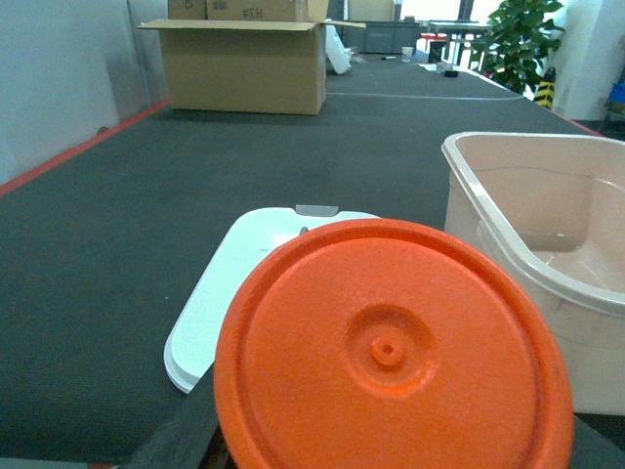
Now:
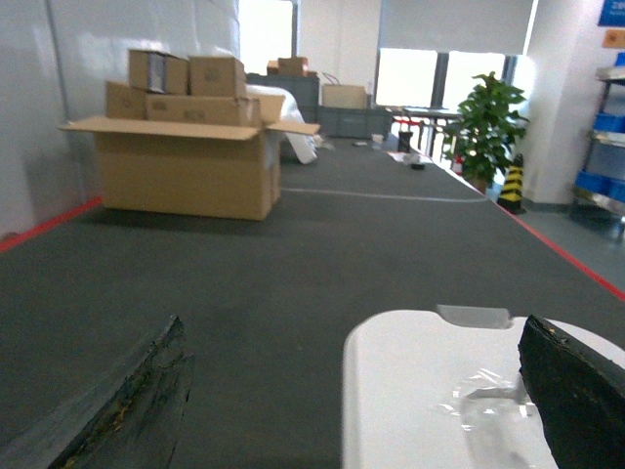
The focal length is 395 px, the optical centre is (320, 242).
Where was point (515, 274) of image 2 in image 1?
hidden
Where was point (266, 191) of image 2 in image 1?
[319, 87]
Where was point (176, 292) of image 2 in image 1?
[263, 160]
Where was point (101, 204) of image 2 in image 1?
[166, 107]
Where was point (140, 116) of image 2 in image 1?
[201, 16]
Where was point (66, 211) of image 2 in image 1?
[139, 112]
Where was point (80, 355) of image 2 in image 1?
[208, 194]
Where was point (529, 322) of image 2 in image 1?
on the gripper
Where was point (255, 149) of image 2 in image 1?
[311, 44]
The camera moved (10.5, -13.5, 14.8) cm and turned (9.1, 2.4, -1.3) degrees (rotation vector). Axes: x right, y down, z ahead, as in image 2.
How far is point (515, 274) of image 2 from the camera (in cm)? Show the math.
In image 1: hidden, so can't triangulate
Depth ≈ 85.9 cm
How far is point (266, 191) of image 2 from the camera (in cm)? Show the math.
In image 1: (319, 87)
Lens distortion: small
With the camera's turn undone = (319, 87) rotated by (-9.1, -2.4, 1.3) degrees = (306, 155)
Disparity in x = 306 - 266 = 40 px
Pixels from centre = 306 - 320 = -14 px
Depth = (focal length * move right - pixels from centre * move ahead) / disparity = (395 * 10.5 - (-14) * 14.8) / 40 = (4147.5 - (-207.2)) / 40 = 4354.7 / 40 = 108.9 cm
